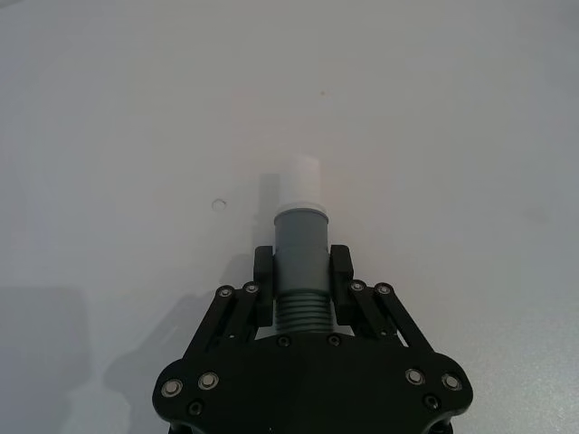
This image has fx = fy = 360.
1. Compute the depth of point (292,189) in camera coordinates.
Maybe 0.172 m.
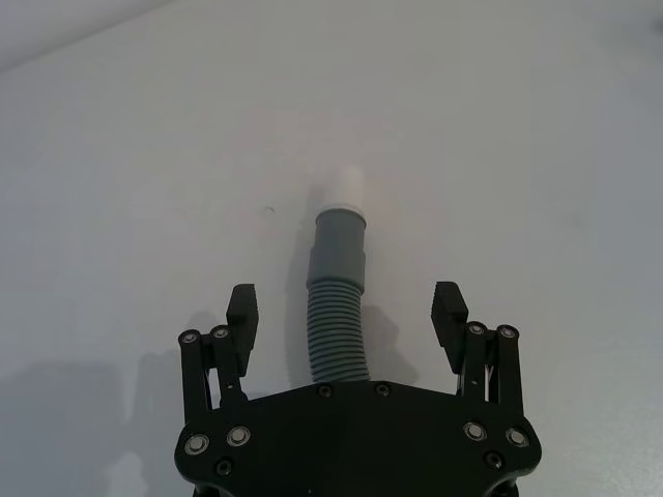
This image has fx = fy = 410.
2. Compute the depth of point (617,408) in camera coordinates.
Maybe 0.174 m.
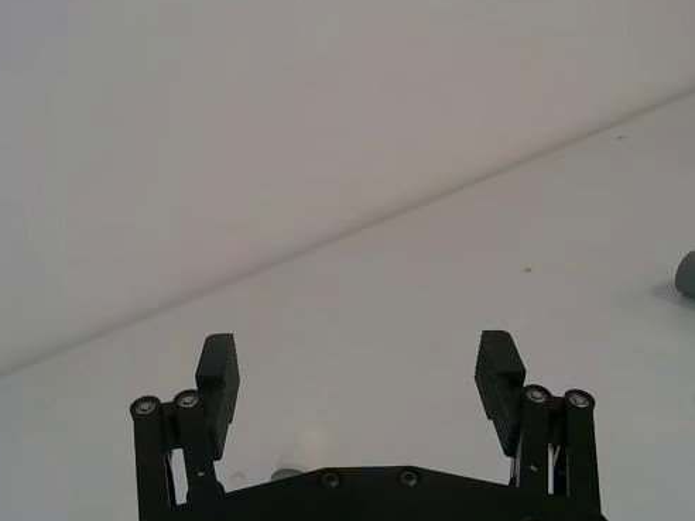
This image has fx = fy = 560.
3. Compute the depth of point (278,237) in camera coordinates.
Maybe 0.518 m.
